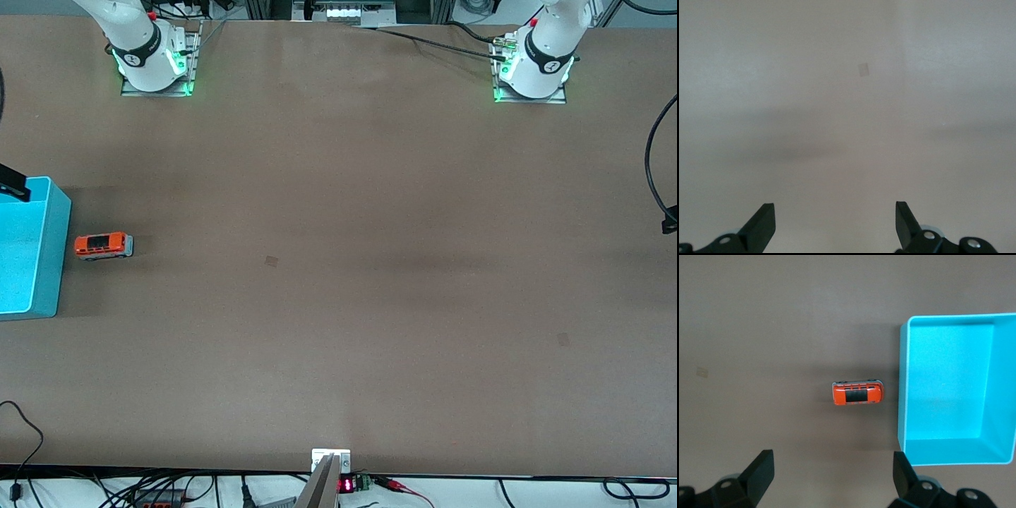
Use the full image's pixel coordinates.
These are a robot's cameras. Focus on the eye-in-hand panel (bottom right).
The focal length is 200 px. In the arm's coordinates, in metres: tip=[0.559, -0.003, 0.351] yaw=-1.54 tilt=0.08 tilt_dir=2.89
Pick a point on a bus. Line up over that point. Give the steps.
Bus: pixel (858, 392)
Going straight down, the gripper lands at: (846, 379)
Error right in the image ≈ 0.028 m
Error up in the image ≈ -0.021 m
Image right, in the arm's axes = (cos(yaw), sin(yaw)) = (cos(-1.54), sin(-1.54)) = (0.031, -1.000)
Image up, in the arm's axes = (-sin(yaw), cos(yaw)) = (1.000, 0.031)
Move = error right × image right + error up × image up = 0.028 × (0.031, -1.000) + (-0.021) × (1.000, 0.031) = (-0.020, -0.029) m
New position = tip + move = (0.559, -0.003) + (-0.020, -0.029) = (0.539, -0.032) m
Distance to move = √((-0.020)² + (-0.029)²) = 0.035 m
Lined up before moving (within 0.02 m)? 0.035 ≥ 0.02, so no
